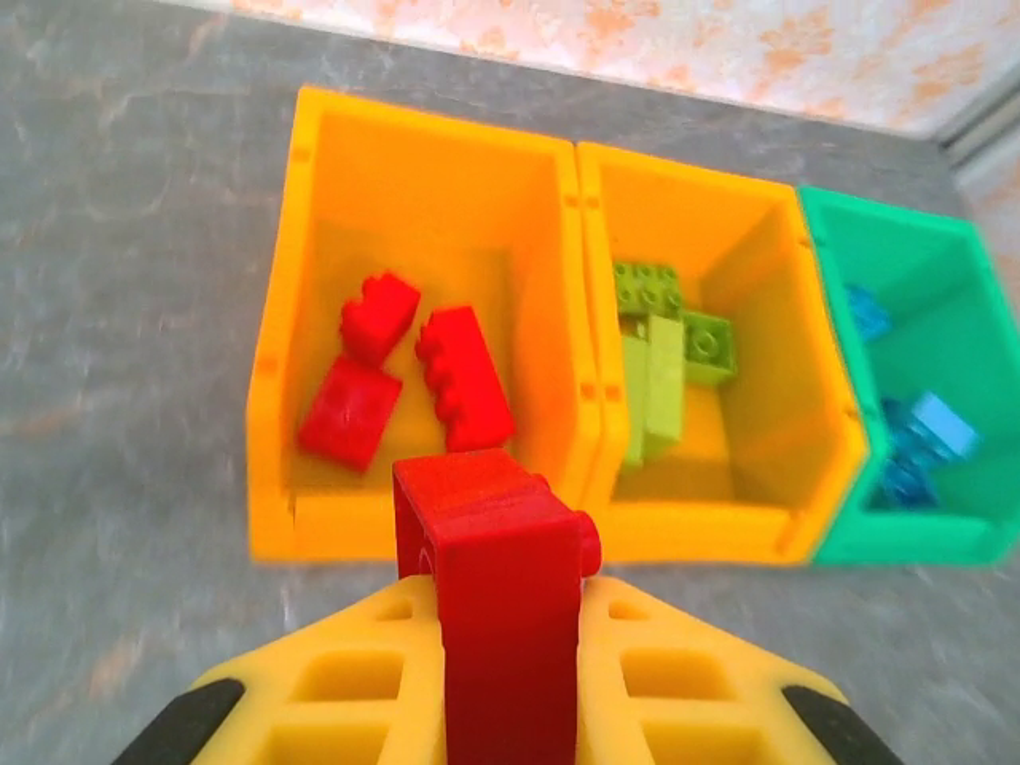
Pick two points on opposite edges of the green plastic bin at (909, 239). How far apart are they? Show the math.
Actual span ≈ 18.5 cm
Edge pixels: (907, 209), (919, 562)
Span in the image = √((919 - 907)² + (562 - 209)²) = 353 px
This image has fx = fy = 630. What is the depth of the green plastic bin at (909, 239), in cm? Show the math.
Distance = focal length · actual span / span in the image = 630 · 18.5 / 353 = 33.0 cm
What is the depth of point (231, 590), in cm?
24.6
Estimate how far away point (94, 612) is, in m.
0.230
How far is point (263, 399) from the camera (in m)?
0.200
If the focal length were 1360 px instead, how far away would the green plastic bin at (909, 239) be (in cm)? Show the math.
Distance = focal length · actual span / span in the image = 1360 · 18.5 / 353 = 71.3 cm
